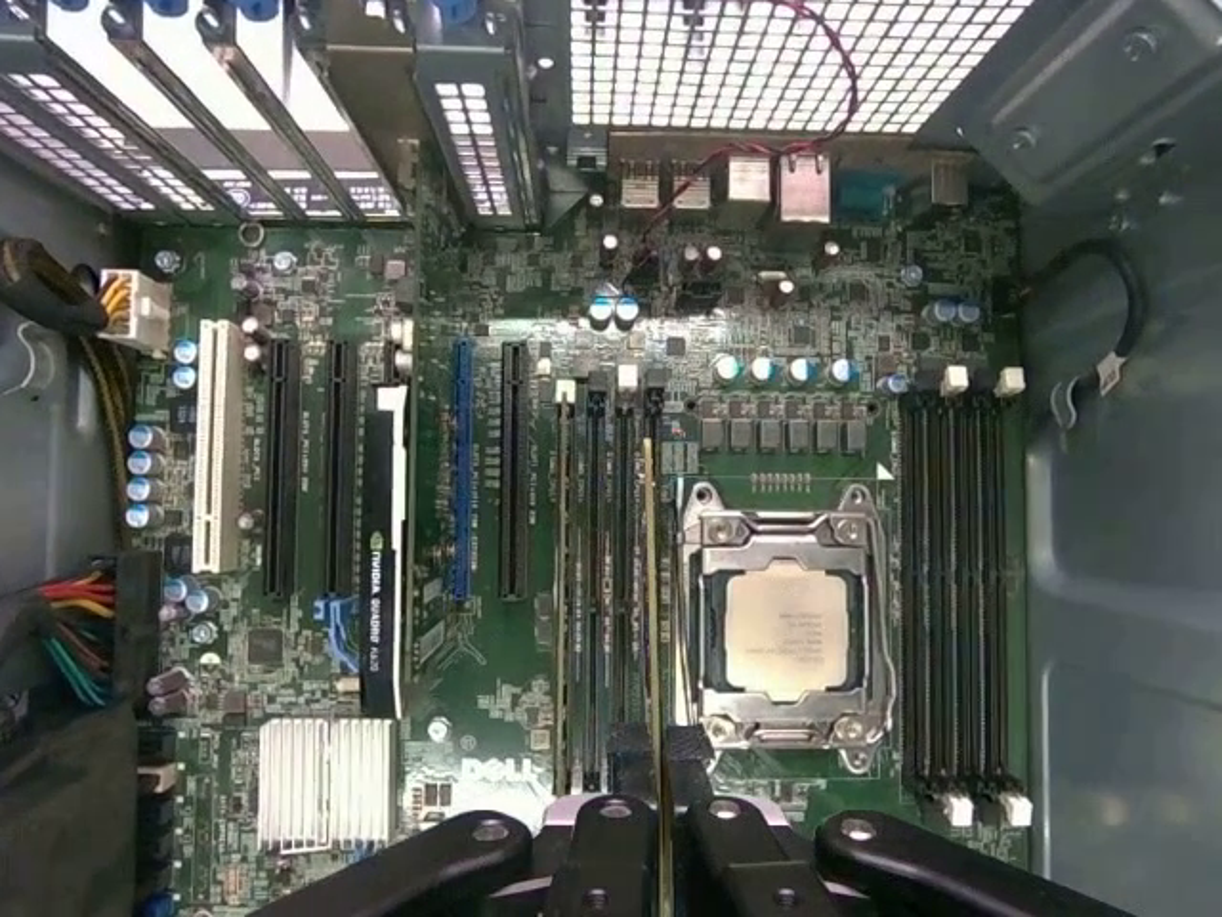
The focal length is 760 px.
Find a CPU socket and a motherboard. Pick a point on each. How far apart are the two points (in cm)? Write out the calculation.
CPU socket: at (783, 658), depth: about 26.3 cm
Motherboard: at (472, 482), depth: about 27.0 cm
Gap across the image: about 12.5 cm
Depth gap = 27.0 - 26.3 = 0.7 cm
Distance = sqrt(gap across the image^2 + depth gap^2) = sqrt(12.5^2 + 0.7^2) = 12.5 cm
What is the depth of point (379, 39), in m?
0.165
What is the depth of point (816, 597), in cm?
26.5
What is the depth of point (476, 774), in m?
0.265
